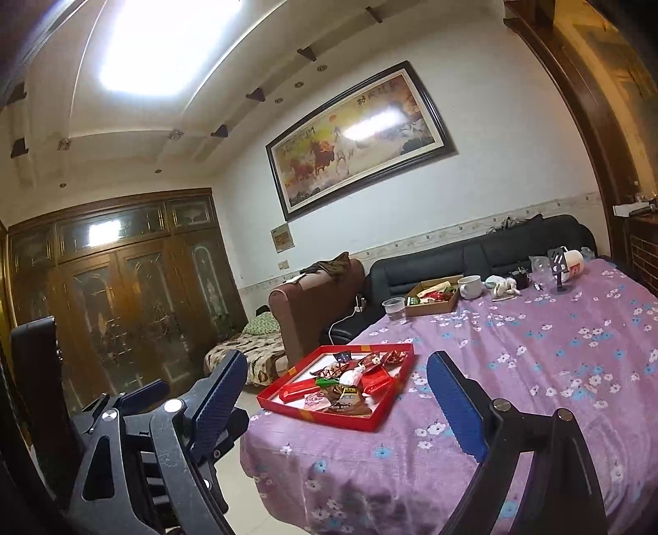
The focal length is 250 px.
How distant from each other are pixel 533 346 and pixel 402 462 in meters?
0.346

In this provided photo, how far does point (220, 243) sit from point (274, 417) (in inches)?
137.72

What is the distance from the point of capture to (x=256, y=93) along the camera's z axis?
1971mm

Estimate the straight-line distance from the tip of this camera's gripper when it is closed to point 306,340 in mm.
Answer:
1613

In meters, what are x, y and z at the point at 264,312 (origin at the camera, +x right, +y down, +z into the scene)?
(-0.882, 0.354, 3.052)

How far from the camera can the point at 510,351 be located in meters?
0.400

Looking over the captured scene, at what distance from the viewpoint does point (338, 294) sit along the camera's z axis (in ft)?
6.452

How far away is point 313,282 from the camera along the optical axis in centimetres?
179.7

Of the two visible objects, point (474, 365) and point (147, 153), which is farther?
point (147, 153)

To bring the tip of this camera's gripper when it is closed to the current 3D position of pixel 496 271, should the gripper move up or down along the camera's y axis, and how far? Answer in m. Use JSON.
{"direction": "up", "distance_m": 0.119}

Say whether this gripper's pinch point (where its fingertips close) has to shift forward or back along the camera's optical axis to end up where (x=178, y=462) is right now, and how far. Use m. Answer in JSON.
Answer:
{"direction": "back", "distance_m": 0.081}

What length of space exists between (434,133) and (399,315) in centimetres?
174.0

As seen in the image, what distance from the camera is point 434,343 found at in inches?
22.64

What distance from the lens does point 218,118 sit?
7.117ft

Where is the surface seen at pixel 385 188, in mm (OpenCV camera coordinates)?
(445, -833, 2089)

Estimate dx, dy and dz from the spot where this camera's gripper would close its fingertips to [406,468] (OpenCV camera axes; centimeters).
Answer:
(8.5, 18.7, 10.9)

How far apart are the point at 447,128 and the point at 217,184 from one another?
10.745 ft

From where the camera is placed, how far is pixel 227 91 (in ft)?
5.896

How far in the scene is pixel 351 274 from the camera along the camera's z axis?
2.102 metres

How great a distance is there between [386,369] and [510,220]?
5.627 feet

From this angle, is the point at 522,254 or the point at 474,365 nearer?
the point at 474,365

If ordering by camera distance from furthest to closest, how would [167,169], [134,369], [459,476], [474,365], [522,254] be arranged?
[167,169]
[134,369]
[522,254]
[474,365]
[459,476]

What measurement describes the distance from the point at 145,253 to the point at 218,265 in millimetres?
1119

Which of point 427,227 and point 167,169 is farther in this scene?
point 167,169

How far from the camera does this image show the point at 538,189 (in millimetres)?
1370

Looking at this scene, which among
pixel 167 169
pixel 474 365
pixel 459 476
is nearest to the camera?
pixel 459 476

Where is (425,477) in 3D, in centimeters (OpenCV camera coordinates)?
(10.3, 22.3, 21.5)
